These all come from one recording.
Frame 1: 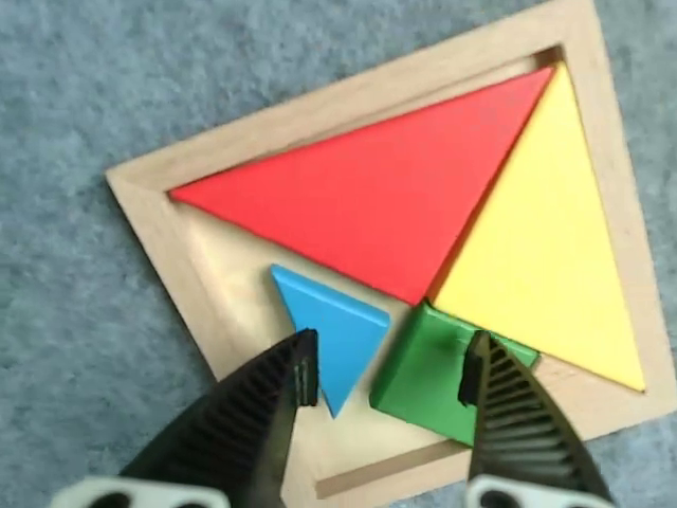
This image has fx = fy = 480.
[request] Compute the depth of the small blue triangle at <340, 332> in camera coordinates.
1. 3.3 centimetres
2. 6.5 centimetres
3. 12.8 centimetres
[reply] 3
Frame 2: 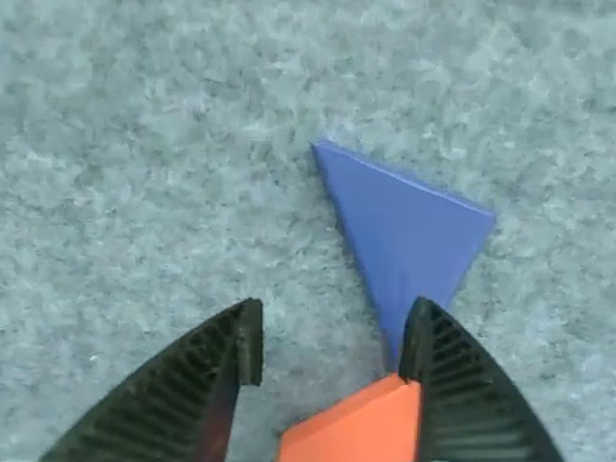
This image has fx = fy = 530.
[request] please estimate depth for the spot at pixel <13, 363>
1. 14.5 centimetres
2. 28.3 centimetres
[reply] 1
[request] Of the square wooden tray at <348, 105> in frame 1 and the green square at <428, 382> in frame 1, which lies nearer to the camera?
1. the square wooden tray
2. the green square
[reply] 1
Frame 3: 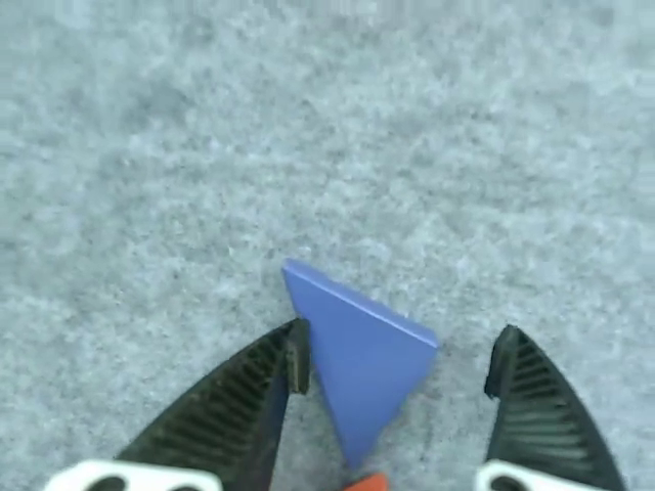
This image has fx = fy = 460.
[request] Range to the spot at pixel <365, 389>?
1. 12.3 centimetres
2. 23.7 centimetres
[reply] 1
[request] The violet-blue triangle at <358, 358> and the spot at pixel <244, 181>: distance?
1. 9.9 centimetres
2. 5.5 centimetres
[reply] 2
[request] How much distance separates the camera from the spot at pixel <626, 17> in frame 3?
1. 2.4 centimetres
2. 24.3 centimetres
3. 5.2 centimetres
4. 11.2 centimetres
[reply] 4
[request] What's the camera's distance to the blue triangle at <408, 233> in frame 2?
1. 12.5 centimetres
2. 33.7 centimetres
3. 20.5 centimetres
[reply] 1
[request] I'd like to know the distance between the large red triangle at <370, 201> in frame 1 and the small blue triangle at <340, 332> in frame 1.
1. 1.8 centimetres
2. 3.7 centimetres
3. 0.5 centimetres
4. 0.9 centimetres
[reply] 2
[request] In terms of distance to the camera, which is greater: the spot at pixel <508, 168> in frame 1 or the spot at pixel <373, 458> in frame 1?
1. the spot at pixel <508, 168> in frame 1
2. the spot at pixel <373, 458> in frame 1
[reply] 2
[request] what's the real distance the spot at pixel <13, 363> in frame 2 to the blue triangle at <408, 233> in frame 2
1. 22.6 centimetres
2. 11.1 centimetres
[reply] 2
